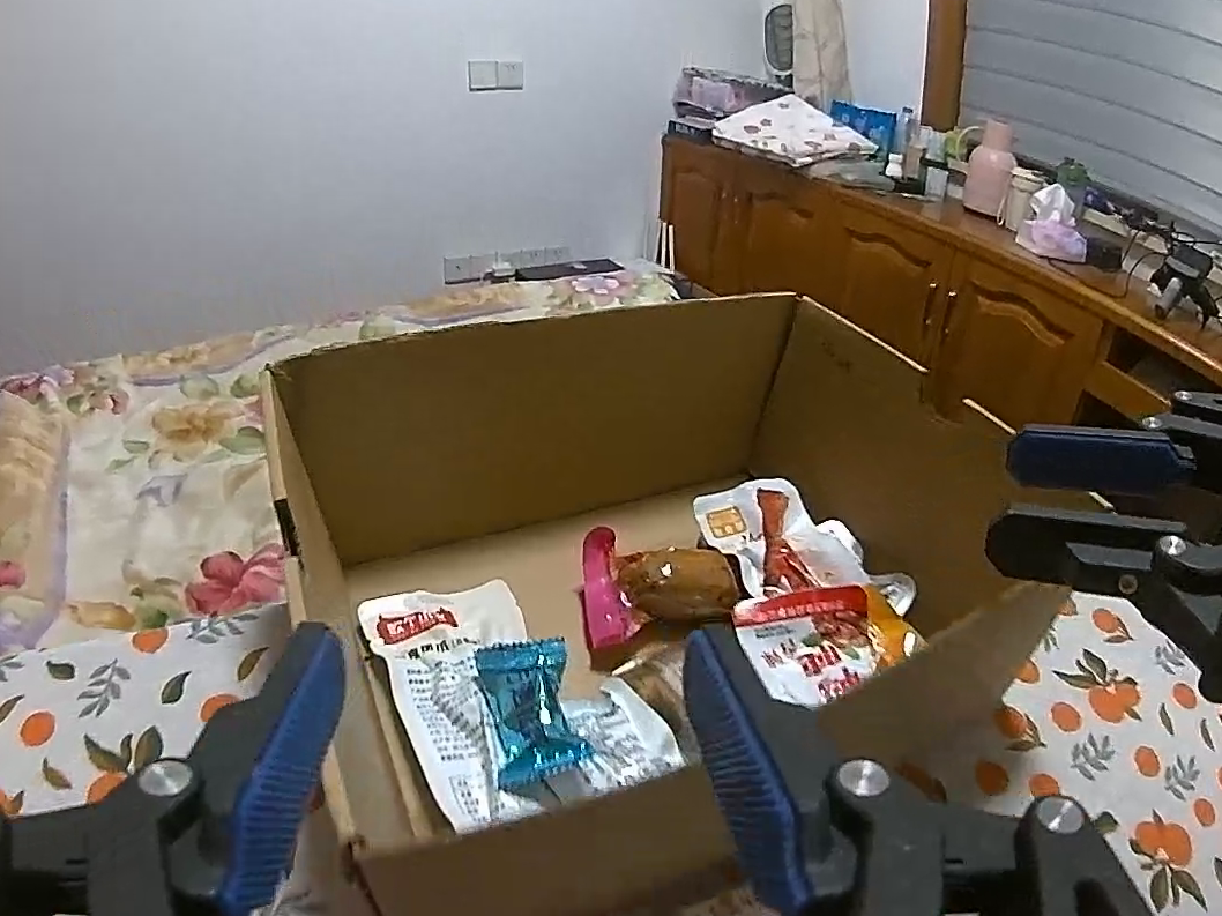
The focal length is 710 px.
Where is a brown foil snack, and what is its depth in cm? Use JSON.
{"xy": [672, 581], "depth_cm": 32.4}
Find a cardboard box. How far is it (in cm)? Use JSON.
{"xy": [454, 455], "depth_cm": 36.2}
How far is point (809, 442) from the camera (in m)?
0.39
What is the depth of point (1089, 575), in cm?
12.0
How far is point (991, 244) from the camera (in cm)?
118.6
